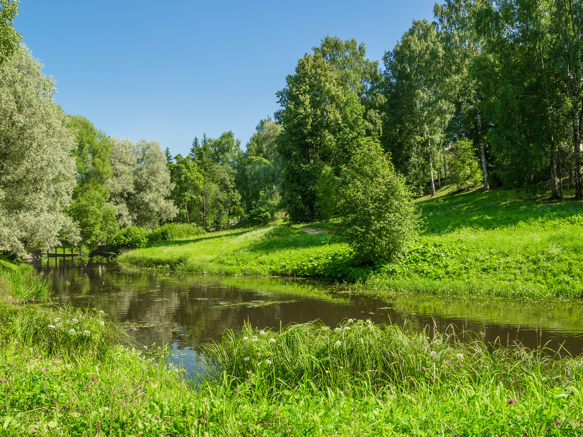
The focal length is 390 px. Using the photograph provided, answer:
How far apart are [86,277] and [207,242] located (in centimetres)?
1092

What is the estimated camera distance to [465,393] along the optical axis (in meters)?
4.88

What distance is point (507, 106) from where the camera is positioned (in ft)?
84.1

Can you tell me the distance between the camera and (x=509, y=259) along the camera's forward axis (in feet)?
53.3

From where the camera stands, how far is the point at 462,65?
1338 inches

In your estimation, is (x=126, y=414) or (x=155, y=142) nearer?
(x=126, y=414)

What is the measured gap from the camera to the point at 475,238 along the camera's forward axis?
64.3ft

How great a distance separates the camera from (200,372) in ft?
24.6

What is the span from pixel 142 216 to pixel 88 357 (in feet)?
151

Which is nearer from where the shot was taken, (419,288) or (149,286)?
(419,288)

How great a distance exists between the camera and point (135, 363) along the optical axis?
21.6 feet

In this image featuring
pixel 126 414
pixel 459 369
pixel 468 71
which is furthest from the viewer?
pixel 468 71

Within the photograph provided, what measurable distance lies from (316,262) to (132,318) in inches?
436

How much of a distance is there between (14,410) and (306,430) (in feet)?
10.3

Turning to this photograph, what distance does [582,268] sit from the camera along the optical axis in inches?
567

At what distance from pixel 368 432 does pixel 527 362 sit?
4391mm

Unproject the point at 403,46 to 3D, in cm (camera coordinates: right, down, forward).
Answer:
(1076, -1657, 3790)

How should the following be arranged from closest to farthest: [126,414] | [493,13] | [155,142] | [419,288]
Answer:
[126,414] → [419,288] → [493,13] → [155,142]

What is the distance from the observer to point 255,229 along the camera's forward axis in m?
43.3

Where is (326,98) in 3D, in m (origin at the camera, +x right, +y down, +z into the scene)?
(3.54, -11.92, 39.29)

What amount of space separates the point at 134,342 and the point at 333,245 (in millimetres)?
16670

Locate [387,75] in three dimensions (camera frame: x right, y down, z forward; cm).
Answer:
(996, -1469, 4058)

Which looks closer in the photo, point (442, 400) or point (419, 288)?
point (442, 400)
